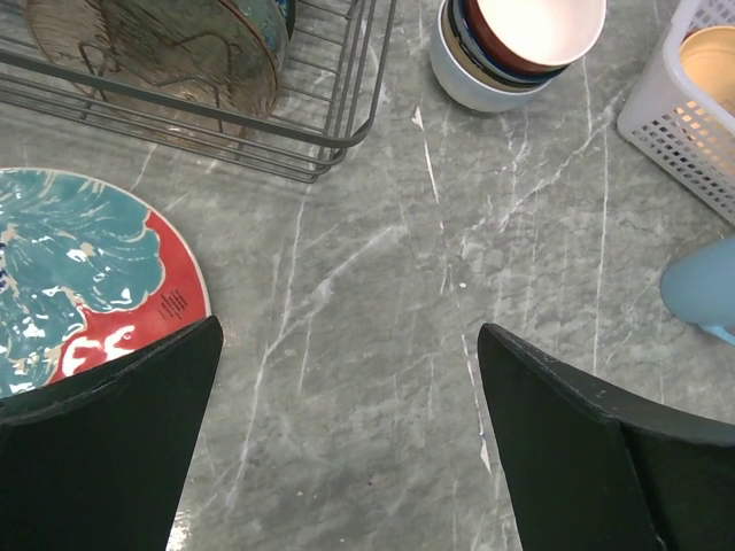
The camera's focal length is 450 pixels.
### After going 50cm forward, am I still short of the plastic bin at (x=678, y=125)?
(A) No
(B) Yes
A

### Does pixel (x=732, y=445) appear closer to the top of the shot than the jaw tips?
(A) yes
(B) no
B

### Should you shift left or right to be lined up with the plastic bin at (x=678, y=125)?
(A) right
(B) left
A

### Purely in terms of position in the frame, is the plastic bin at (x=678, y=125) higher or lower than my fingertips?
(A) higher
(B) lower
A

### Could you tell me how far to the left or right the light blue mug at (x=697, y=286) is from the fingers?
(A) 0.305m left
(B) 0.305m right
B

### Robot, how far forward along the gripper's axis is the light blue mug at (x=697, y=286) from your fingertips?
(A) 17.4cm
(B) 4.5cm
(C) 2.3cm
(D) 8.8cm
A

